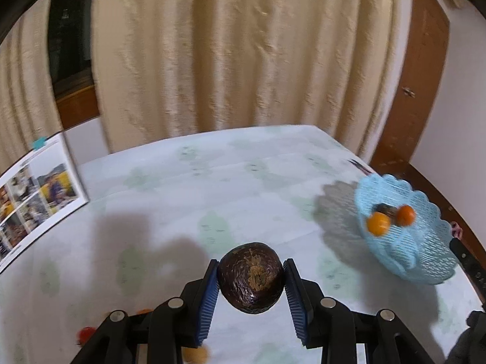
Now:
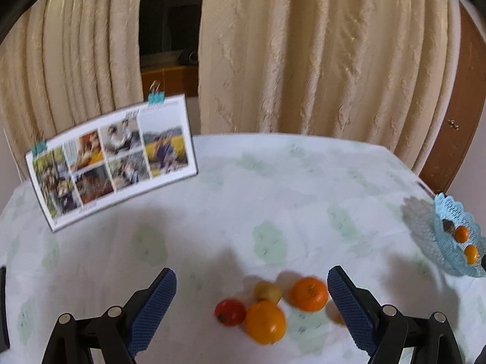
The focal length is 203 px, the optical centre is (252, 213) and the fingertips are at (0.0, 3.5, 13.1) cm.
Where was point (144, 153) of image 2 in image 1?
[41, 195]
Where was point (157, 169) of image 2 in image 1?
[54, 206]
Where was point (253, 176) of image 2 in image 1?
[132, 194]
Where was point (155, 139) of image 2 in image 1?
[46, 180]
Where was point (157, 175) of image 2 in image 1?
[55, 211]
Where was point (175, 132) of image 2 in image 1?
[59, 170]
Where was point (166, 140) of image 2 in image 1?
[54, 179]
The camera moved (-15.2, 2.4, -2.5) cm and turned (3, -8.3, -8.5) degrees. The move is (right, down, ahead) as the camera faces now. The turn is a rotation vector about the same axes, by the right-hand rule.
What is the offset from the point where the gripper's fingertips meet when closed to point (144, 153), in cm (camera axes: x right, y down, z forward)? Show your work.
Same point in image 1: (41, 195)
Lens distortion: too large to triangulate
Depth by eye ≈ 27.8 cm
Right of the camera ≈ -16.9 cm
Down from the camera ≈ -9.4 cm
Offset = (right, down, depth) - fingertips = (-16.9, -9.4, 27.8) - (0.0, 3.5, 13.1) = (-16.9, -12.9, 14.7) cm
Between the fingers? no
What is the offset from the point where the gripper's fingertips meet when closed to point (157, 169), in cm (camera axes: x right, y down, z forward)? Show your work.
Same point in image 1: (54, 206)
Lens distortion: too large to triangulate
Depth by eye ≈ 30.0 cm
Right of the camera ≈ -15.4 cm
Down from the camera ≈ -7.1 cm
Offset = (right, down, depth) - fingertips = (-15.4, -7.1, 30.0) - (0.0, 3.5, 13.1) = (-15.4, -10.6, 16.9) cm
Between the fingers? no
